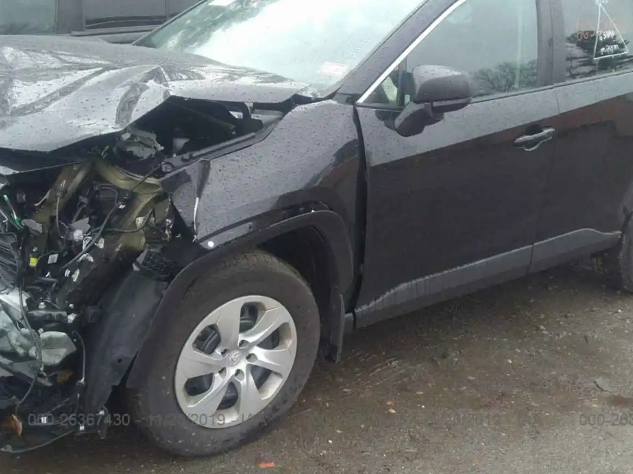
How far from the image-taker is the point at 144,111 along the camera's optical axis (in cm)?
254

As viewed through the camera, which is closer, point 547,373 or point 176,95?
point 176,95

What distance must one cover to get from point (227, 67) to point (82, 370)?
57.6 inches

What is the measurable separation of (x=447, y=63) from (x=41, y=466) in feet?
7.82

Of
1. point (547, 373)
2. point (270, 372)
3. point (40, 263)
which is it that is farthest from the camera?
point (547, 373)

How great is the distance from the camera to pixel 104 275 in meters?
2.59

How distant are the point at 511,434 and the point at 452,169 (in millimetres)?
1183

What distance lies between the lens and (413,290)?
3.54 meters

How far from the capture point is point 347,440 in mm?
3254

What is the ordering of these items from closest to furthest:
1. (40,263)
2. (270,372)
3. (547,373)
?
(40,263), (270,372), (547,373)

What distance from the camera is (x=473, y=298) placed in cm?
467

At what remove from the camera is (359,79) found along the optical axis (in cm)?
320

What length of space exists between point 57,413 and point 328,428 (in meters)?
1.20

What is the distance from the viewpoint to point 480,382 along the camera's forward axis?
149 inches

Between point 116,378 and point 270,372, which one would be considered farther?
point 270,372

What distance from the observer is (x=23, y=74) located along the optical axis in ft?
9.56

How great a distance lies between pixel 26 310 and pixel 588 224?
2.99 m

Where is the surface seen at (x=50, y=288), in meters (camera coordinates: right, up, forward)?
(-0.90, -0.17, 2.58)

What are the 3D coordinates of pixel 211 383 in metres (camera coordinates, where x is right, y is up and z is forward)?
(-0.40, -0.56, 2.94)

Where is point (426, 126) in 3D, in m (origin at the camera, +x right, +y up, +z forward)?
(0.47, 0.47, 3.30)

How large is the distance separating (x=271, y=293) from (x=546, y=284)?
2.60m

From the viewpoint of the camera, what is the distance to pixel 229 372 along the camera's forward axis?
296cm
